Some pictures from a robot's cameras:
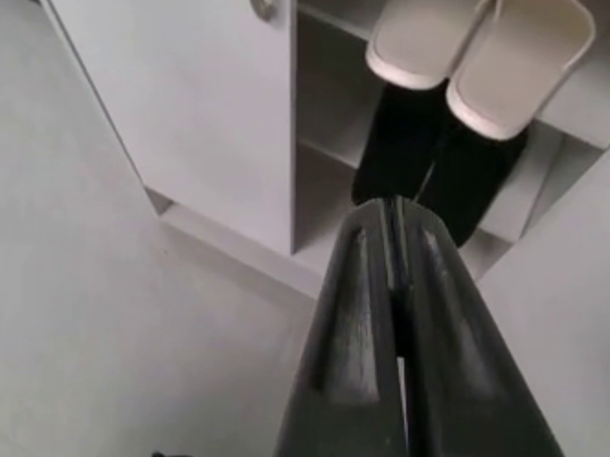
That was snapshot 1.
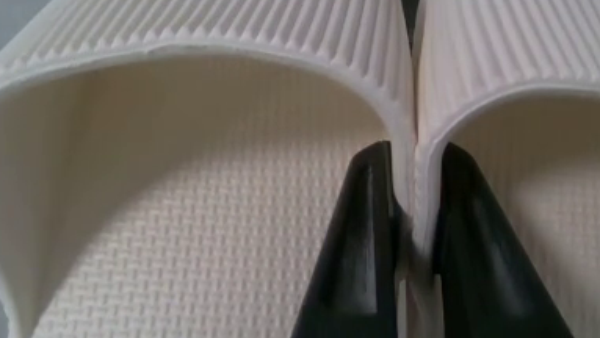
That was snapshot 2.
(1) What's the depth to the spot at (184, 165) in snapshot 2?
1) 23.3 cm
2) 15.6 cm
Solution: 1)
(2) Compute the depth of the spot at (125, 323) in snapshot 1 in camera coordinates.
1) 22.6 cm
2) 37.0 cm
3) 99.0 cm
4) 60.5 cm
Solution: 3)
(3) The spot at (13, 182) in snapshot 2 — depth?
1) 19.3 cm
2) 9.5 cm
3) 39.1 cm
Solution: 1)
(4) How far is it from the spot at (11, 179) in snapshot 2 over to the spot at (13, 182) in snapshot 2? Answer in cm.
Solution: 0.2 cm
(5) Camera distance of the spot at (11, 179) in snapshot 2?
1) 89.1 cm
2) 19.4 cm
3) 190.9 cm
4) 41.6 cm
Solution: 2)
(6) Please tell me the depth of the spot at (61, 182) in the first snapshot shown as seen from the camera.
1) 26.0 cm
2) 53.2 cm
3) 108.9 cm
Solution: 3)
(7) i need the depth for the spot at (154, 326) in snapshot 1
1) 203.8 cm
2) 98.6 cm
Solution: 2)
